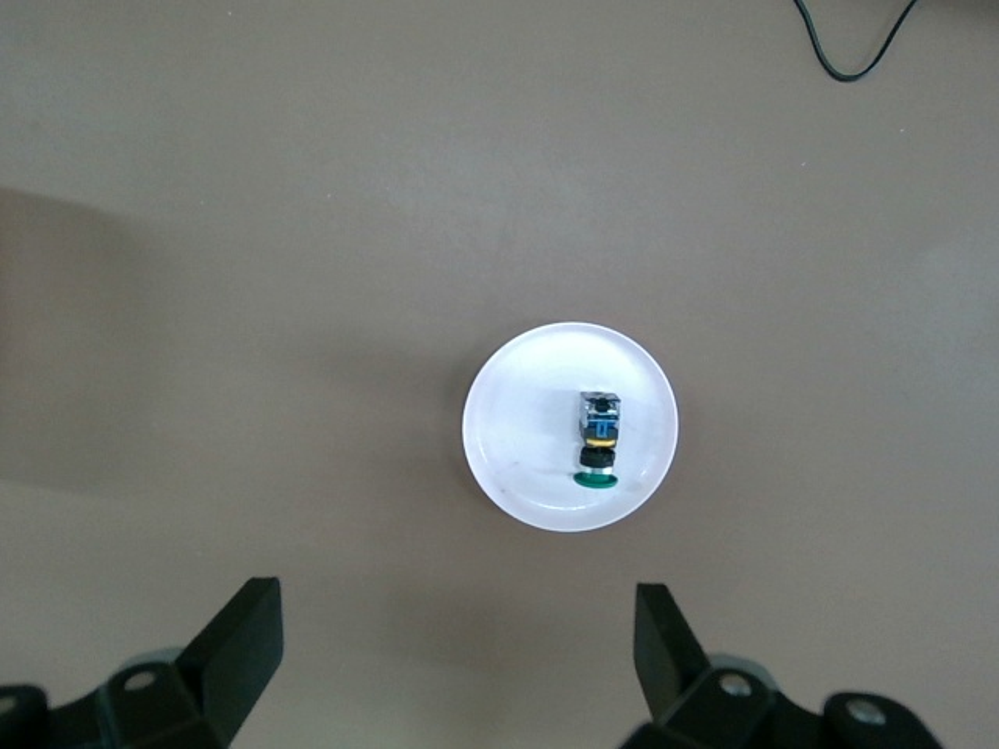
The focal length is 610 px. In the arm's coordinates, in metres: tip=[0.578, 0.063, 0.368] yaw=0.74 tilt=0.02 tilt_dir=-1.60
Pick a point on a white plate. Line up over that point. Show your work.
White plate: pixel (522, 406)
Going straight down, the gripper lands at: (493, 390)
Error right in the picture ≈ 0.025 m
Error up in the picture ≈ -0.016 m
Picture right, in the arm's axes = (cos(yaw), sin(yaw)) = (cos(0.74), sin(0.74)) = (0.738, 0.674)
Picture up, in the arm's axes = (-sin(yaw), cos(yaw)) = (-0.674, 0.738)
Move = error right × picture right + error up × picture up = 0.025 × (0.738, 0.674) + (-0.016) × (-0.674, 0.738) = (0.029, 0.005) m
New position = tip + move = (0.578, 0.063) + (0.029, 0.005) = (0.607, 0.068) m
Length of the move = √(0.029² + 0.005²) = 0.029 m
Lined up to begin with (within 0.02 m)? 0.029 ≥ 0.02, so no
